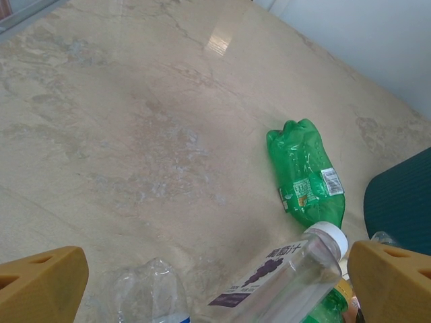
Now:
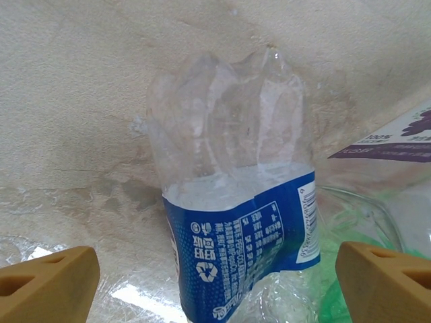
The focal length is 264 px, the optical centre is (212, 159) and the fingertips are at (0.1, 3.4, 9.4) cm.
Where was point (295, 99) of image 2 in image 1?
[172, 280]
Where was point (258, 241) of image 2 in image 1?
out of view
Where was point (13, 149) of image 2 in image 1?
out of view
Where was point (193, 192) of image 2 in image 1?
out of view
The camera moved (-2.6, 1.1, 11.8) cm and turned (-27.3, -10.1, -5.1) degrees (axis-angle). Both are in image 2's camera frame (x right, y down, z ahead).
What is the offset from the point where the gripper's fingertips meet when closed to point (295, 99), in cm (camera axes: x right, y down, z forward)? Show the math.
Same point in image 1: (172, 280)
Lens distortion: small
With the camera's turn undone = (172, 280) rotated by (27.3, 10.1, 5.1) degrees = (217, 144)
Shift in x = 217 − 295 = -78 px
Pixels from centre = 217 − 212 = 5 px
Depth = (focal length × move right − pixels from centre × move ahead) ÷ shift = (264 × (-2.6) − 5 × 11.8) ÷ (-78) = (-686.4 − 59) ÷ (-78) = -745.4 ÷ (-78) = 9.6 cm
Right of the camera = (x − centre x) × depth ÷ focal length = (295 − 212) × 9.6 ÷ 264 = 3.0 cm
Down from the camera = (y − centre y) × depth ÷ focal length = (99 − 159) × 9.6 ÷ 264 = -2.2 cm
Offset = (right, down, depth) − fingertips = (3.0, -2.2, 9.6) − (0.1, 3.4, 9.4) = (2.9, -5.6, 0.2) cm
Between the fingers? no
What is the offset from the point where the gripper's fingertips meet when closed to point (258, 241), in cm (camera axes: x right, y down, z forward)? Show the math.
Same point in image 1: out of view, so can't triangulate
Estimated depth ≈ 8.3 cm
Right of the camera = (x − centre x) × depth ÷ focal length = (258 − 212) × 8.3 ÷ 264 = 1.4 cm
Down from the camera = (y − centre y) × depth ÷ focal length = (241 − 159) × 8.3 ÷ 264 = 2.6 cm
Offset = (right, down, depth) − fingertips = (1.4, 2.6, 8.3) − (0.1, 3.4, 9.4) = (1.3, -0.8, -1.1) cm
Between the fingers? maybe
